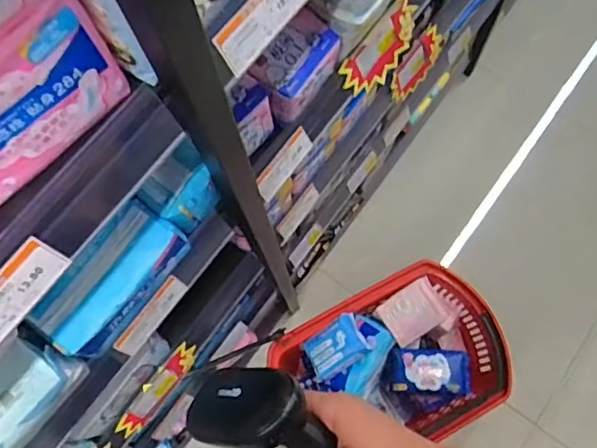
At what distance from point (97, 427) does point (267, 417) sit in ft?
1.562

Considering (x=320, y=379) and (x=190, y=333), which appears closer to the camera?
(x=190, y=333)

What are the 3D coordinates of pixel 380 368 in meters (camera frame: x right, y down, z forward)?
(0.177, 0.311, 1.181)

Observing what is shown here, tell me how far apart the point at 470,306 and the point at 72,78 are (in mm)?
1029

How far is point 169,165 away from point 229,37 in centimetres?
17.3

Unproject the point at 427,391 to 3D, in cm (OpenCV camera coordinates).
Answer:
(26.5, 34.4, 112.2)

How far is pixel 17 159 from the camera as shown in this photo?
0.353 metres

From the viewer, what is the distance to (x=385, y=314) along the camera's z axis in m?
1.179

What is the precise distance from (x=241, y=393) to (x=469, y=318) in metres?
0.939

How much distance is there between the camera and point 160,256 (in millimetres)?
557

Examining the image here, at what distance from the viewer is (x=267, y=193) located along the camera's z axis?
70.2 cm

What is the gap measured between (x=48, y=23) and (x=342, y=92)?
1.586 feet

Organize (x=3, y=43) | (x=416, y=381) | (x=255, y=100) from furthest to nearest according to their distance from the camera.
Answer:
(x=416, y=381)
(x=255, y=100)
(x=3, y=43)

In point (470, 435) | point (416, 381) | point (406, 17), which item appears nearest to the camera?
point (406, 17)

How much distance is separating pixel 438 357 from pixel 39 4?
3.356 ft

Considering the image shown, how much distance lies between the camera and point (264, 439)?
0.401m

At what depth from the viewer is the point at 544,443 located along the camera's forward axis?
4.735 ft

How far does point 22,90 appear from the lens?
0.314 meters

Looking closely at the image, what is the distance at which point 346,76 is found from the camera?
0.727 meters

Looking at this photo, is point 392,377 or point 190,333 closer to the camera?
point 190,333

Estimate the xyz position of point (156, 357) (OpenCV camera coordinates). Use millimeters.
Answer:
(-204, 193, 804)

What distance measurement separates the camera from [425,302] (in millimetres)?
1159

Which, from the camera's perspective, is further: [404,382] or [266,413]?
[404,382]
